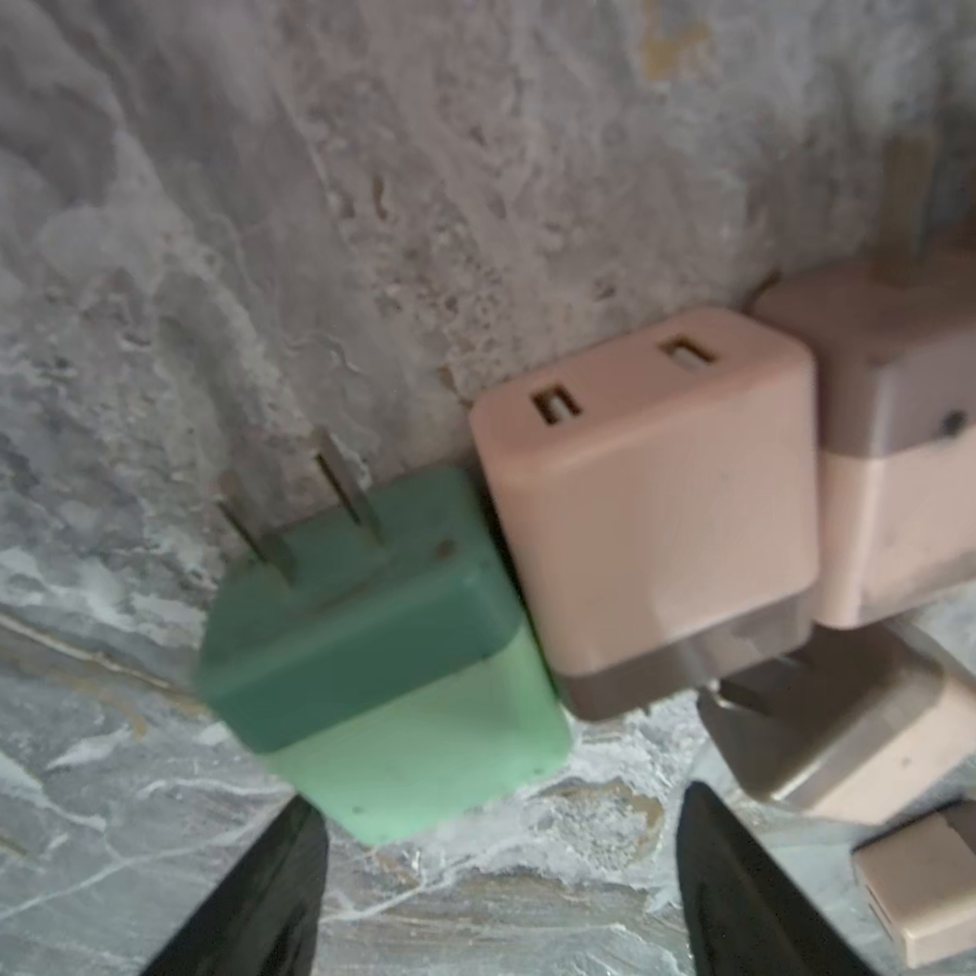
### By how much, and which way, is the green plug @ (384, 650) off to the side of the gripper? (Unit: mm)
Left by 15 mm.

